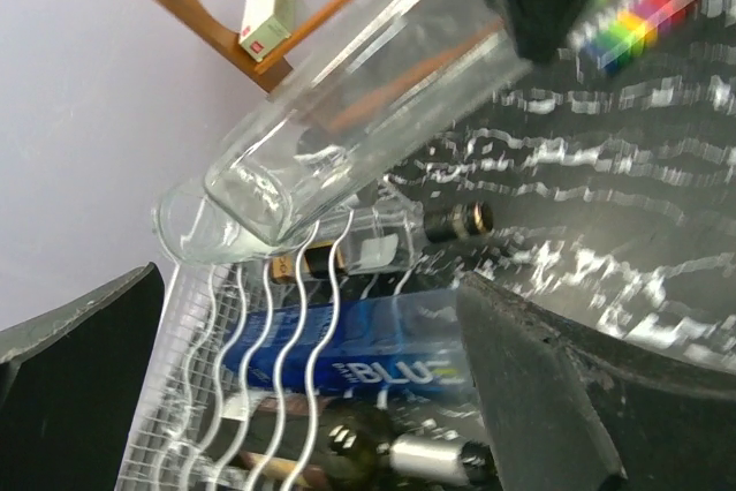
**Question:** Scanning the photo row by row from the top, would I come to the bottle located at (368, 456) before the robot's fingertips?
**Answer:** no

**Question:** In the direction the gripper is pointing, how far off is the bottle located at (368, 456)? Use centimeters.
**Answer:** 2.0

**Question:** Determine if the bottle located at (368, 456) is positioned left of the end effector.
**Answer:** no

